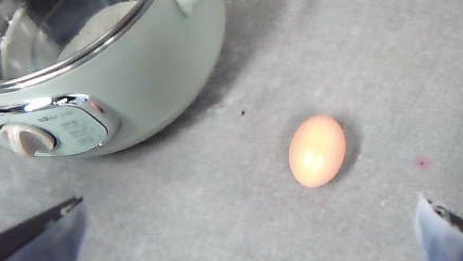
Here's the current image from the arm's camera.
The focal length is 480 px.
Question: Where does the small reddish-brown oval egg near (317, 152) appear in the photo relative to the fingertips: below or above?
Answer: above

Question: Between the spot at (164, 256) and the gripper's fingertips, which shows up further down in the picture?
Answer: the spot at (164, 256)

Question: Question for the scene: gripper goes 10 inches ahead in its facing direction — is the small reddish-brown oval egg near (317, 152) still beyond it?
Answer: no

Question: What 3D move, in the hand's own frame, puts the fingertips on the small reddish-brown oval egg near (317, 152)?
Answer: right by 1.7 inches, then down by 3.3 inches, then forward by 8.4 inches

